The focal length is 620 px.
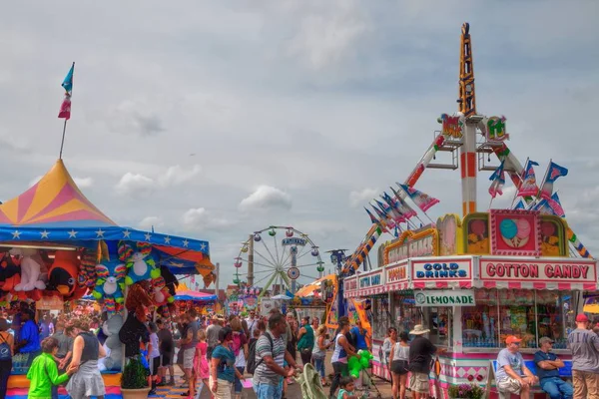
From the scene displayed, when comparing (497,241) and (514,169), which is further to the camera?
(514,169)

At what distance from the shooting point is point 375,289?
1450cm

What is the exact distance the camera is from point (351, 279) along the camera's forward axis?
1795cm

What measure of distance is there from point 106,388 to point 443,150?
13.1m

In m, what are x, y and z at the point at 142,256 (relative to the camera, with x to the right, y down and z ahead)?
(-2.61, 0.95, 10.27)

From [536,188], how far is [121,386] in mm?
10675

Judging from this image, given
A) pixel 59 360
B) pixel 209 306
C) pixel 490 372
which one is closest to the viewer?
pixel 59 360

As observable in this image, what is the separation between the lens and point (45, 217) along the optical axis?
11070 millimetres

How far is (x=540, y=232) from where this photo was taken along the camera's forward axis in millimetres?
12258

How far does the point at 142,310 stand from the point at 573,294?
840cm

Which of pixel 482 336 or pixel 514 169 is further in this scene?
pixel 514 169

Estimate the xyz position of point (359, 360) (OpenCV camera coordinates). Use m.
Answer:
(0.98, 2.61, 10.04)

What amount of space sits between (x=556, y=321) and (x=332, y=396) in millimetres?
4910

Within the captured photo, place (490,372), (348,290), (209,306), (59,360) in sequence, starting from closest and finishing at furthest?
1. (59,360)
2. (490,372)
3. (348,290)
4. (209,306)

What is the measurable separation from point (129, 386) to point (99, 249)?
2.20m

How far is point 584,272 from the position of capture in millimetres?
11461

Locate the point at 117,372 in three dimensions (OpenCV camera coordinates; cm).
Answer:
(-292, 278, 993)

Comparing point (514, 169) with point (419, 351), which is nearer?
point (419, 351)

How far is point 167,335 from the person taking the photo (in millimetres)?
12875

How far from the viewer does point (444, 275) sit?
1139cm

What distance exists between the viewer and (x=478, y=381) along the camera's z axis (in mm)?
10984

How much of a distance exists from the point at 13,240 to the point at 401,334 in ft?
22.1

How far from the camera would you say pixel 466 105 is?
19.9m
